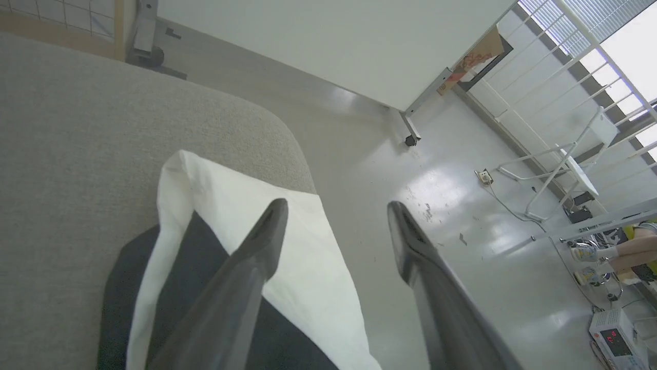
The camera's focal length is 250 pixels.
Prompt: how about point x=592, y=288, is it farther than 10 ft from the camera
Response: No.

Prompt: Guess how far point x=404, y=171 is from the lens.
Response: About 4 ft.

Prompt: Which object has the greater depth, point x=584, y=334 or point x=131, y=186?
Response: Point x=584, y=334.

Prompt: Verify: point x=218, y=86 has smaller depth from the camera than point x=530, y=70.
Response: Yes.

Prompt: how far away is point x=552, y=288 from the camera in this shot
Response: About 4 ft.

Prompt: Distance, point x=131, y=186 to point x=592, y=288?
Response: About 8 ft.

